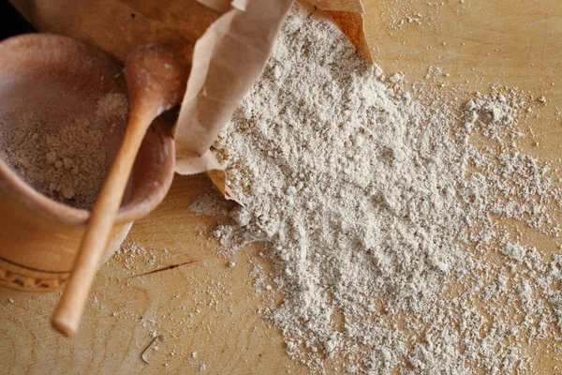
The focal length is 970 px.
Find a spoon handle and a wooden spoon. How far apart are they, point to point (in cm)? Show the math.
Spoon handle: at (99, 228), depth ≈ 53.6 cm
Wooden spoon: at (144, 107), depth ≈ 58.8 cm
Difference in the image plane ≈ 7.3 cm
Depth difference = 58.8 - 53.6 = 5.2 cm
Total distance = sqrt(difference in the image plane^2 + depth difference^2) = sqrt(7.3^2 + 5.2^2) = 9.0 cm
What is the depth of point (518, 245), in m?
0.724
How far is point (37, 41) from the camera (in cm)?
58.8
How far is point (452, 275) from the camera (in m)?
0.713
